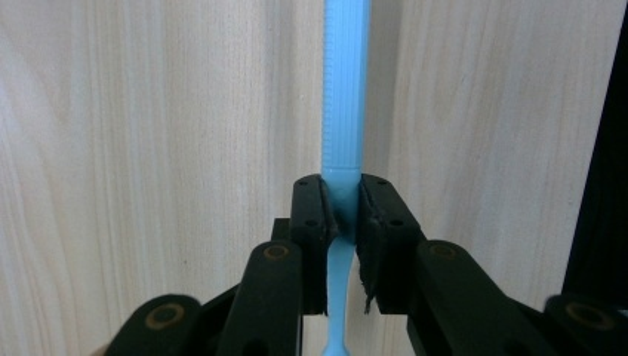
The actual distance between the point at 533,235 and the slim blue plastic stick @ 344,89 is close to 12.3 centimetres.
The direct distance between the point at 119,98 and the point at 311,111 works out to 9.0 centimetres.
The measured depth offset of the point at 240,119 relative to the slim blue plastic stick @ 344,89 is 5.9 centimetres.
